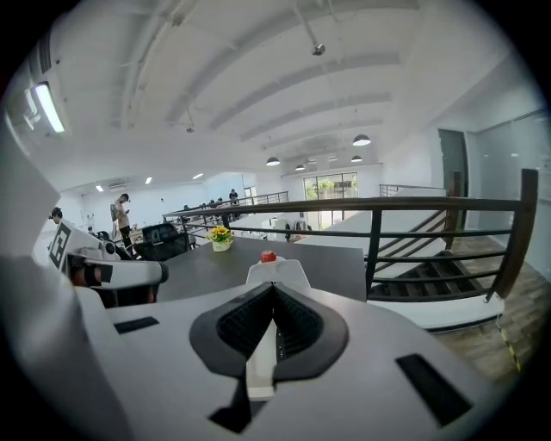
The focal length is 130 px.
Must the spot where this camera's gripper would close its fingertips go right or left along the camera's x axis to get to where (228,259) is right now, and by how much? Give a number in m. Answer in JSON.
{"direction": "left", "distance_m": 0.277}

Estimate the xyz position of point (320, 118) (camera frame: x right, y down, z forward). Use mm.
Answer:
(1669, -3582, 3805)

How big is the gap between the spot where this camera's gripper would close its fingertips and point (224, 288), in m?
0.52

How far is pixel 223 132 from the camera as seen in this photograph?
4367 mm

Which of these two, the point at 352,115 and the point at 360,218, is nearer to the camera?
the point at 360,218

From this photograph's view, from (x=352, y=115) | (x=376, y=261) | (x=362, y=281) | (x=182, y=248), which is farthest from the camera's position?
(x=352, y=115)

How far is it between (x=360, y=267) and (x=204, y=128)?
18.056 feet

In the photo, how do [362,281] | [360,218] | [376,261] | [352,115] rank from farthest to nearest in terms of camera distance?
[352,115]
[360,218]
[376,261]
[362,281]

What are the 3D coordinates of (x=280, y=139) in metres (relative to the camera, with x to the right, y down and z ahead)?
(0.301, -3.597, 5.374)

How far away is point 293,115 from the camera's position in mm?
3795

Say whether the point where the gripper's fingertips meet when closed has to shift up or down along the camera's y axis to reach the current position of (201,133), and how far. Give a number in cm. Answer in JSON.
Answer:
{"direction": "up", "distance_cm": 305.4}

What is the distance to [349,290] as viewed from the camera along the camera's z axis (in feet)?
1.33

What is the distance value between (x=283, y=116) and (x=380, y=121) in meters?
3.62

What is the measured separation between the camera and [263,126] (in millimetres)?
4421

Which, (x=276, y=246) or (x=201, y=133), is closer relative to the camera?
(x=276, y=246)

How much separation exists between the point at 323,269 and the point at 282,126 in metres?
5.37

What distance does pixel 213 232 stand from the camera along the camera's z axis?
0.90 meters

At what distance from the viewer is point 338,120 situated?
12.497 feet

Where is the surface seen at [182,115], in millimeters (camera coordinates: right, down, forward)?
(-2500, -2836, 2565)

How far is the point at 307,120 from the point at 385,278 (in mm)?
5149

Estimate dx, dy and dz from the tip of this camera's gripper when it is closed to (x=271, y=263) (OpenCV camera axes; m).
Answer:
(-0.001, 0.127, 0.406)

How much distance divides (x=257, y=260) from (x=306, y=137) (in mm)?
5789

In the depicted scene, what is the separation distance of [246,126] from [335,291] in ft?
18.28

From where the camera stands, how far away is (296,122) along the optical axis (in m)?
4.15

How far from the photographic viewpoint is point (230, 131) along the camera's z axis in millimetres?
4433

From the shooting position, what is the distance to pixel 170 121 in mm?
2562

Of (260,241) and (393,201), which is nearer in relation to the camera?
(393,201)
